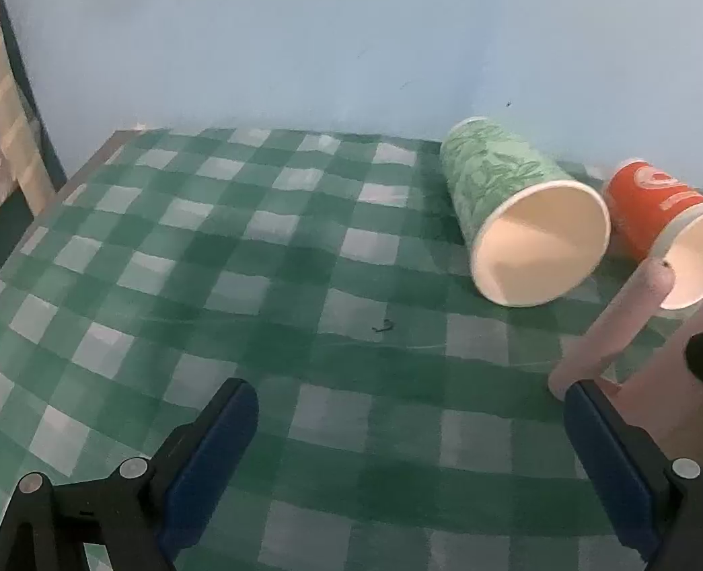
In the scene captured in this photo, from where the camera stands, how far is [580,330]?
0.223 metres

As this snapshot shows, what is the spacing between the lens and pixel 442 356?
212 millimetres

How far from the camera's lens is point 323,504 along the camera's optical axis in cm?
15.9

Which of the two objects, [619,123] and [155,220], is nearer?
[155,220]

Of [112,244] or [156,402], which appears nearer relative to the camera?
[156,402]

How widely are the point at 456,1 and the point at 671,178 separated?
224 mm

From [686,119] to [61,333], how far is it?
0.574m

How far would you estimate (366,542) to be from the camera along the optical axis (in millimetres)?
148

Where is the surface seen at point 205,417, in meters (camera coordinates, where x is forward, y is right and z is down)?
(0.093, -0.036, 0.032)

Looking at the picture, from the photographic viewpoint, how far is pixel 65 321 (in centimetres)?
21.5

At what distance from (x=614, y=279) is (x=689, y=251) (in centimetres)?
7.8

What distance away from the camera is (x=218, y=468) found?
8.7cm

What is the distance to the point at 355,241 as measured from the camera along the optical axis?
0.269m

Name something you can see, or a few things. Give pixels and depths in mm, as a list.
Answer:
- checked bench (278, 284): 242 mm

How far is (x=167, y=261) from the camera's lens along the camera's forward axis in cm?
25.1

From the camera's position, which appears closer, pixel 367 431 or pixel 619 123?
pixel 367 431

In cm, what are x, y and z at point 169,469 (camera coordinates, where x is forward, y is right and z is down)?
(7.4, -3.9, 3.8)

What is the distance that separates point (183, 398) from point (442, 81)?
31.9 cm
